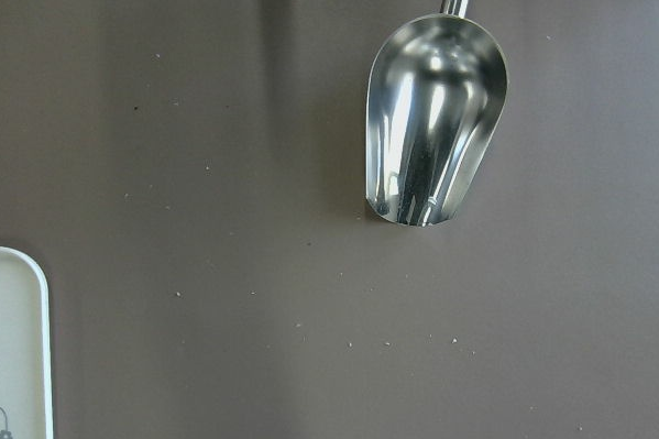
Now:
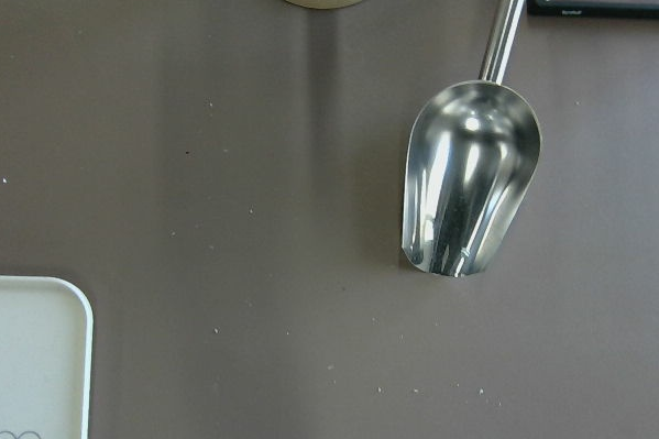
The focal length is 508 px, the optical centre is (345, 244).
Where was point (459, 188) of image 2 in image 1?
[424, 133]
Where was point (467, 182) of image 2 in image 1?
[432, 126]
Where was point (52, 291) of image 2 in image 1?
[2, 261]
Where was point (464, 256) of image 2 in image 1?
[431, 205]
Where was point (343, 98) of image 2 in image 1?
[299, 41]
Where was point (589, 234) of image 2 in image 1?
[561, 176]
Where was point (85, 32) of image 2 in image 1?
out of view
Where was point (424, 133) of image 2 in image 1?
[385, 76]
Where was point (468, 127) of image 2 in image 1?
[431, 66]
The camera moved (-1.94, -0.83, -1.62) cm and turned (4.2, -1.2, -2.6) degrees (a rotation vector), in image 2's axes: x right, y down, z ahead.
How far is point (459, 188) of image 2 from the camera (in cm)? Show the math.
Same point in image 1: (424, 133)
Lens distortion: small
With the camera's turn undone = (424, 133) rotated by (-4.2, 1.2, 2.6) degrees = (438, 175)
Shift in x = 438 - 459 = -21 px
Pixels from centre = 438 - 345 = 93 px
Depth = (focal length · move right - pixels from centre · move ahead) / shift = (508 · (-1.94) - 93 · (-1.62)) / (-21) = (-985.52 - (-150.66)) / (-21) = -834.86 / (-21) = 39.8 cm
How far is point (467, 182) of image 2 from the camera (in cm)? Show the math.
Same point in image 1: (432, 126)
Lens distortion: small
With the camera's turn undone = (432, 126) rotated by (-4.2, 1.2, 2.6) degrees = (446, 169)
Shift in x = 446 - 467 = -21 px
Pixels from centre = 446 - 345 = 101 px
Depth = (focal length · move right - pixels from centre · move ahead) / shift = (508 · (-1.94) - 101 · (-1.62)) / (-21) = (-985.52 - (-163.62)) / (-21) = -821.9 / (-21) = 39.1 cm
